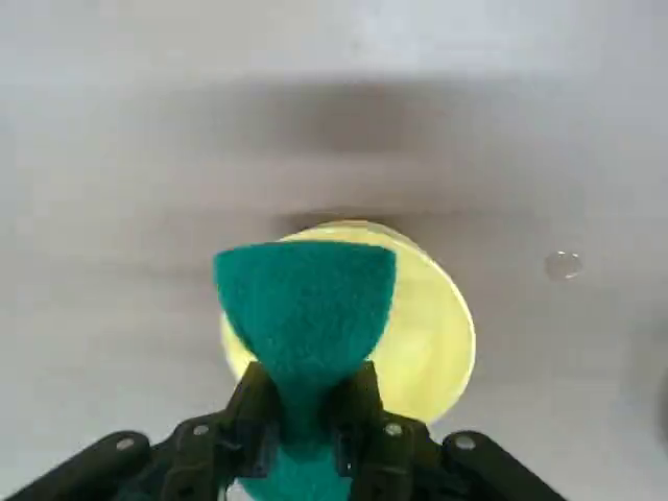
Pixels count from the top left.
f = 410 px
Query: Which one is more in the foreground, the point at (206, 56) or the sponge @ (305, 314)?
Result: the sponge @ (305, 314)
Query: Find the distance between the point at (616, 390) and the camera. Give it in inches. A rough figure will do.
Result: 9in
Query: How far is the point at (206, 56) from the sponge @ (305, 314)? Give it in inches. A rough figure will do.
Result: 6in
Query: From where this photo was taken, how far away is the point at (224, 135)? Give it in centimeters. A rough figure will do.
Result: 21cm
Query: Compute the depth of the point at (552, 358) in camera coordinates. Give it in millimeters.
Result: 230mm
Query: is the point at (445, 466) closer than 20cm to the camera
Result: yes
